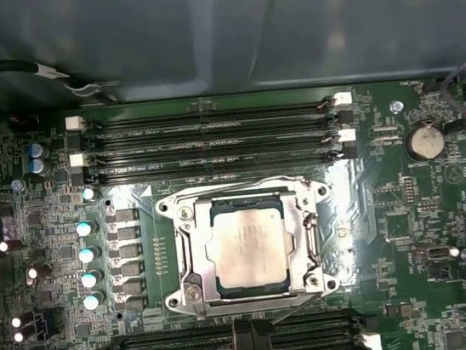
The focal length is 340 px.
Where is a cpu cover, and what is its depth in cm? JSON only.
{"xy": [197, 249], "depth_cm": 19.2}
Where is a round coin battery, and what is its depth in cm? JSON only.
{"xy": [425, 141], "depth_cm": 19.9}
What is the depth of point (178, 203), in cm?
19.5
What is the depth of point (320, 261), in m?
0.196
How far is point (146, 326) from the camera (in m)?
0.196
